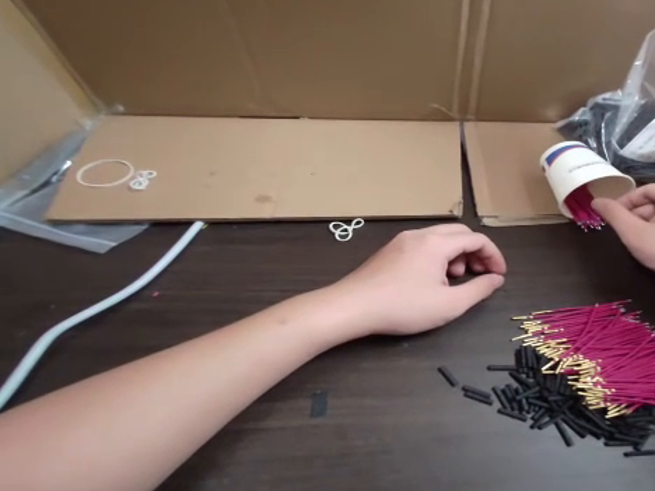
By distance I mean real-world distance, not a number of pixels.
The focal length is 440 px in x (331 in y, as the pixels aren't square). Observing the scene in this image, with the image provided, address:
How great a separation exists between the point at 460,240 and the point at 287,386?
18.0 cm

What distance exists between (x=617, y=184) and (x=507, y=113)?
180 millimetres

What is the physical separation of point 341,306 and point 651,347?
23.3cm

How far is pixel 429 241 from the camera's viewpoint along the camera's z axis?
31.2 cm

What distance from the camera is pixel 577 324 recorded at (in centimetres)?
31.1

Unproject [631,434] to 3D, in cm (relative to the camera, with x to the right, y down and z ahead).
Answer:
(19.0, 16.4, 24.3)

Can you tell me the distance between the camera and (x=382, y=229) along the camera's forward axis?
1.391 feet

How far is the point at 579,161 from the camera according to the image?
1.213ft

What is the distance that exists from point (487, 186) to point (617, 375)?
0.272 metres

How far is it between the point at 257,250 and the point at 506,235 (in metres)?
0.227

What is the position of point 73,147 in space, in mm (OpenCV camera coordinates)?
(-243, -131, 558)

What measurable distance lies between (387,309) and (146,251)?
0.238 metres

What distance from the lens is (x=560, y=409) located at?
26.8 centimetres

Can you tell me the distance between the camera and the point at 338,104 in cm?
51.9

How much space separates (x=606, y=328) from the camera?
0.980 feet

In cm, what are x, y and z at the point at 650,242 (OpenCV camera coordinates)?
(25.0, -0.4, 29.7)

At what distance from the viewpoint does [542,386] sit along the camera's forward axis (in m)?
0.279

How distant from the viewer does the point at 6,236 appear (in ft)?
1.582
